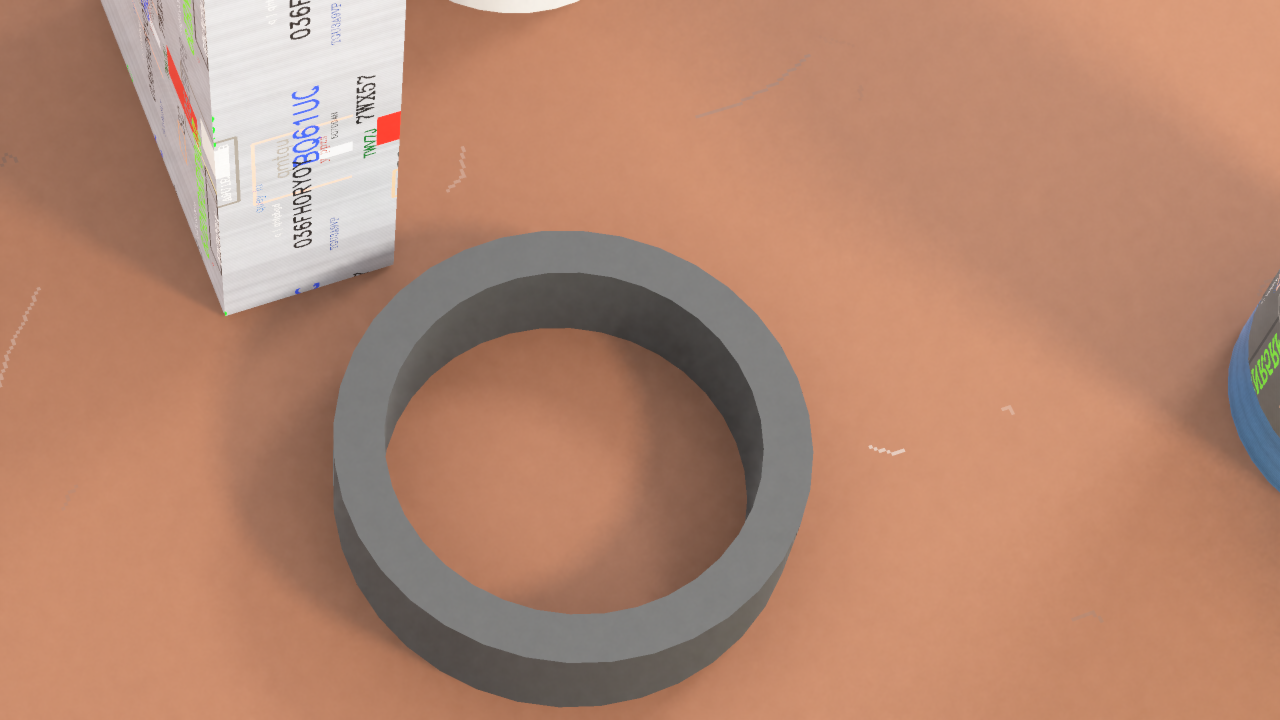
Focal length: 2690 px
### In this image, is point column 179, row 285 over 100 cm away from the camera?
no

### How far off is point column 991, row 647 from whoever took this picture?
About 55.1 cm from the camera.

### camera to point column 409, row 49 distance pls
60.4 cm, roughly.

### depth from camera for point column 931, row 692
The depth is 54.4 cm.

### What's the camera depth reading for point column 402, row 299?
54.7 cm.

### Looking at this photo, what's the depth of point column 643, row 316?
56.4 cm, roughly.

